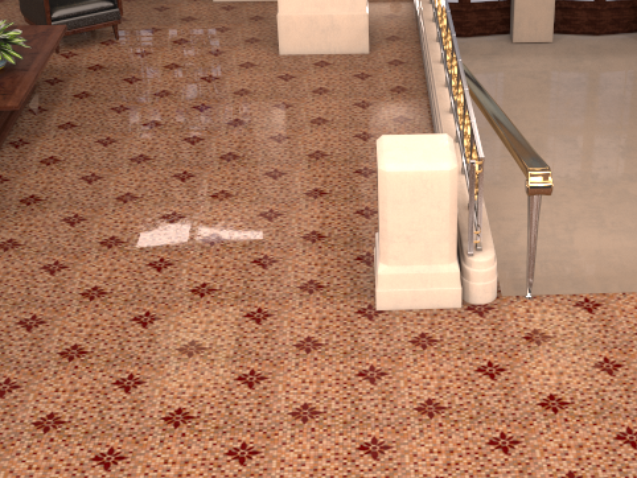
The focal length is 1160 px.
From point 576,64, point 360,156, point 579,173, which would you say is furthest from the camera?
point 576,64

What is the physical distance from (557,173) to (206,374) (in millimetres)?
9061

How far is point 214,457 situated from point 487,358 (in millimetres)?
1408

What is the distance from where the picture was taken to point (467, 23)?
17832mm

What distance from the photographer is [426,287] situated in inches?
234

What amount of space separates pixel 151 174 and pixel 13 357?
6.50 ft

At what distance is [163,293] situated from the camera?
246 inches

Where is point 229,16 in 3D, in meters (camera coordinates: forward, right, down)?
(10.07, -0.74, -1.88)

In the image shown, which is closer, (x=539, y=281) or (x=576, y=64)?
(x=539, y=281)

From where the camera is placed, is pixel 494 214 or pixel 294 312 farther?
pixel 494 214

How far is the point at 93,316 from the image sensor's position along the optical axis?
609 cm

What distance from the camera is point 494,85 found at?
16.4 metres

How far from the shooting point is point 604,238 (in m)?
12.5

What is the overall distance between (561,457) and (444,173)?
151 cm

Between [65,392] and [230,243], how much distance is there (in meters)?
1.49

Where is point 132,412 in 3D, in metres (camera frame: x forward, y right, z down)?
(5.37, -0.83, 0.79)

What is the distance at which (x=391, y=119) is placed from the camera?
8.10 meters

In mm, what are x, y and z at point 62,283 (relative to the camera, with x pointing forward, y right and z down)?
(6382, -1347, 239)

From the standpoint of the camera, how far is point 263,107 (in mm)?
8346

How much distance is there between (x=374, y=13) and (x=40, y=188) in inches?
150

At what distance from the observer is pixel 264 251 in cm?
658

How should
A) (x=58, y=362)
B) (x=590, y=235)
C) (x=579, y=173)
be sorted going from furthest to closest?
(x=579, y=173), (x=590, y=235), (x=58, y=362)

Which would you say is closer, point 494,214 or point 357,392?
point 357,392
